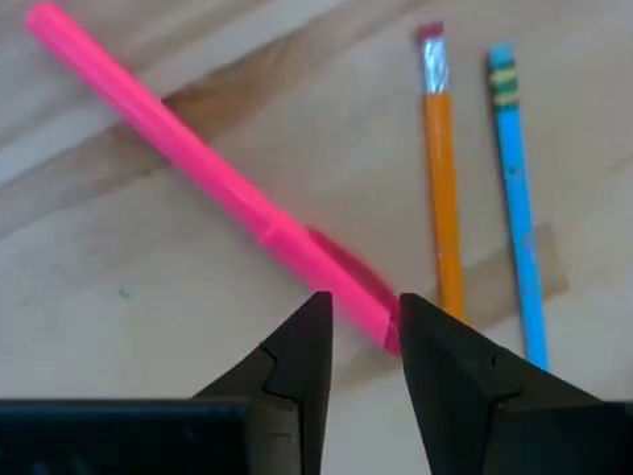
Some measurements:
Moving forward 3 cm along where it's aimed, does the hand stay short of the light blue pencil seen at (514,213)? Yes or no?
yes
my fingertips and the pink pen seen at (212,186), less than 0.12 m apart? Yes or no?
yes
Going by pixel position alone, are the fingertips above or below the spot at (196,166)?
In the image, the fingertips are below the spot at (196,166).
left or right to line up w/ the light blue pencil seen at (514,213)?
For the light blue pencil seen at (514,213), it's right.
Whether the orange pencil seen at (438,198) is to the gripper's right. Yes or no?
yes
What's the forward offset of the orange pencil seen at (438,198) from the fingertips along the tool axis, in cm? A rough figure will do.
4 cm more.
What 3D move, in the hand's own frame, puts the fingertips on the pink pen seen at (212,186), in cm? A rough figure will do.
The hand-frame displacement from the fingertips to the pink pen seen at (212,186) is 4 cm left, 3 cm up and 2 cm forward.
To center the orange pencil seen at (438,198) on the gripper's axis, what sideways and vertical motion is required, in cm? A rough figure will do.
In gripper coordinates, pointing the fingers straight at the orange pencil seen at (438,198) calls for a shift of 2 cm right and 2 cm up.
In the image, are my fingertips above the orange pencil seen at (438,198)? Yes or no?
No.
